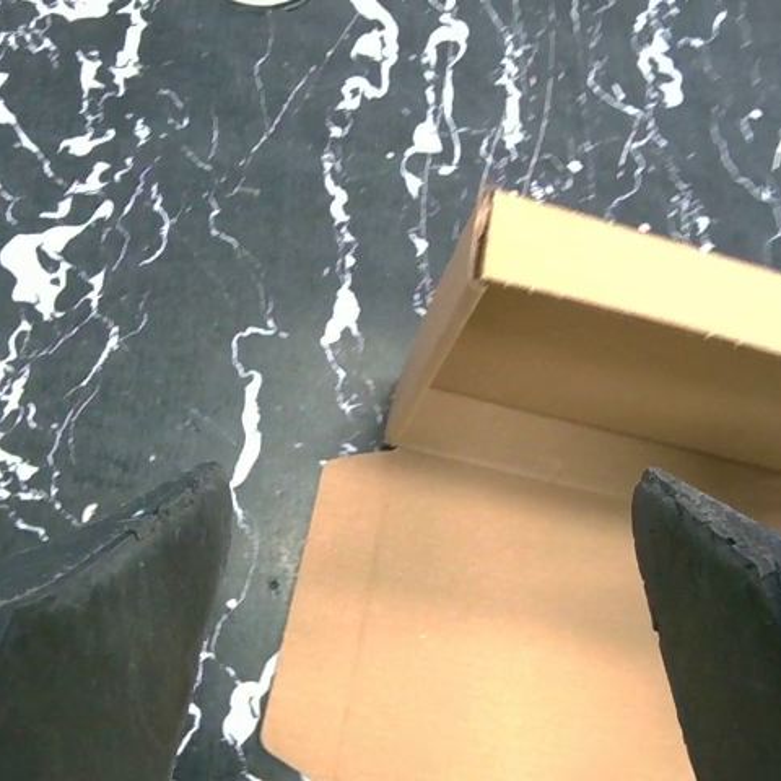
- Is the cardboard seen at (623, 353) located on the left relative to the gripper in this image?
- No
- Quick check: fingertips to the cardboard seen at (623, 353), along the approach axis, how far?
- 7.2cm
